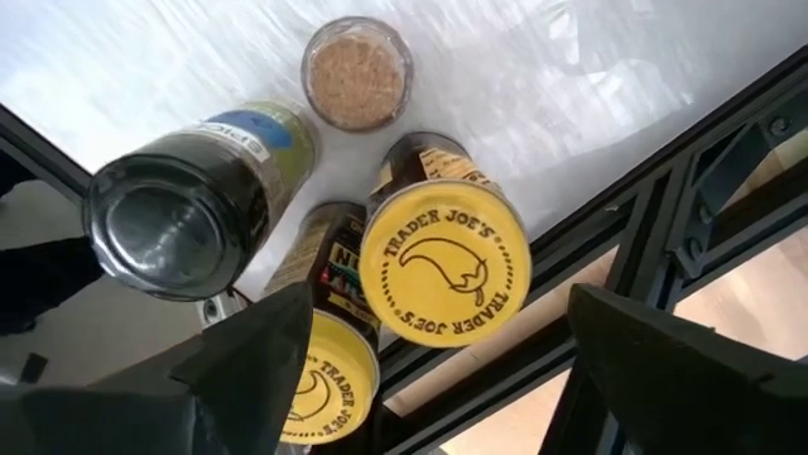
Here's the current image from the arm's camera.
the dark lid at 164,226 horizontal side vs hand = left
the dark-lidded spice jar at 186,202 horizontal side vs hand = left
